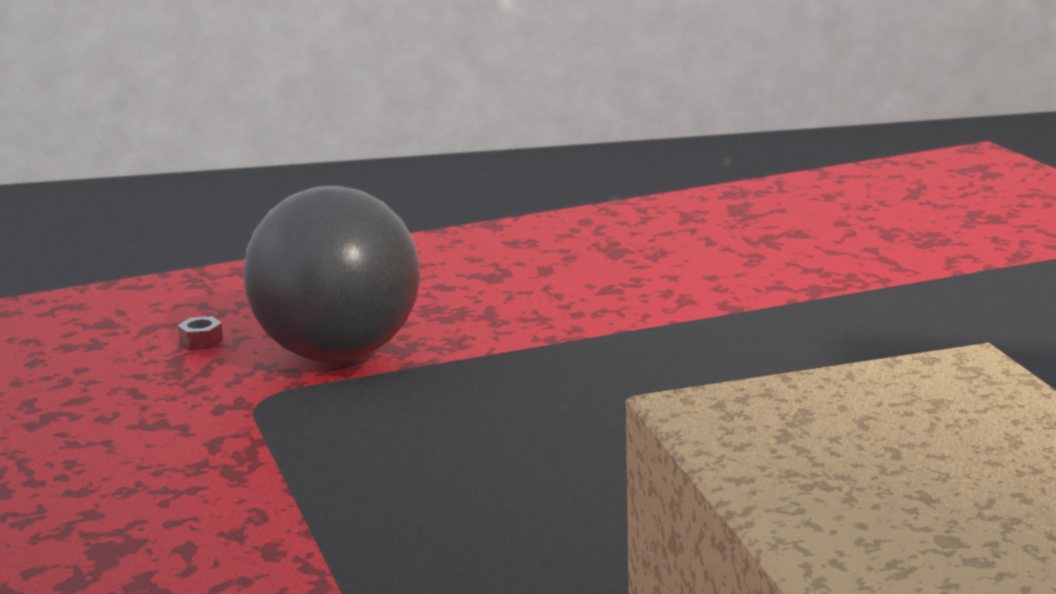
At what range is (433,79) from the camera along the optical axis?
3.569 metres

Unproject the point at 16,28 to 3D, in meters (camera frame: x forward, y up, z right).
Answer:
(3.423, 0.529, -1.009)

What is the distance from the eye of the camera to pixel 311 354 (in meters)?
0.419

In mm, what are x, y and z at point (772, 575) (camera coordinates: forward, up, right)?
(188, -30, 26)

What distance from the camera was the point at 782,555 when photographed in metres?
0.191

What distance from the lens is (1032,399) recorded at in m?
0.226

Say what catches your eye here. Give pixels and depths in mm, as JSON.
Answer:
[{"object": "nut", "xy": [200, 332], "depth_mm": 440}]

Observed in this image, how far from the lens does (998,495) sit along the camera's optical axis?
0.662ft

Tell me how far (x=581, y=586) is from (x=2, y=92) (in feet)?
10.968

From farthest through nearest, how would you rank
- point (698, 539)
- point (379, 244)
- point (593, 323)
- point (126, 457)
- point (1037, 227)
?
point (1037, 227) → point (593, 323) → point (379, 244) → point (126, 457) → point (698, 539)

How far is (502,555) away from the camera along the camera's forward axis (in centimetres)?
33.8

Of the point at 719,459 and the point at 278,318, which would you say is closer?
the point at 719,459

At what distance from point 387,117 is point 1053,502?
3426 mm

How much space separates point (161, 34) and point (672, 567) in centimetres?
337.5

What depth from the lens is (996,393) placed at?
22.8cm

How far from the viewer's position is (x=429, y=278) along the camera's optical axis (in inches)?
19.10

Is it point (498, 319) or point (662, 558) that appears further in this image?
point (498, 319)

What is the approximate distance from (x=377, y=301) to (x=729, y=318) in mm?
96
